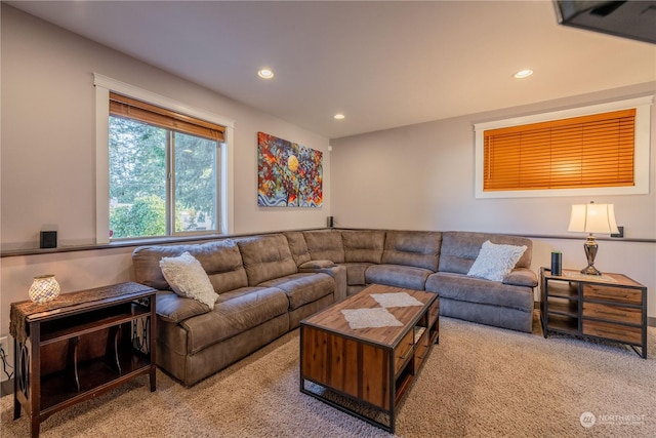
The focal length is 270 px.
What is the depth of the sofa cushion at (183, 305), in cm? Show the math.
Edge pixels: (157, 293), (208, 311)
True span ≈ 39.6 cm
Apparent span = √((208 - 157)² + (311 - 293)²) = 54 px
Distance = focal length × true span / apparent span = 270 × 39.6 / 54 = 198.0 cm
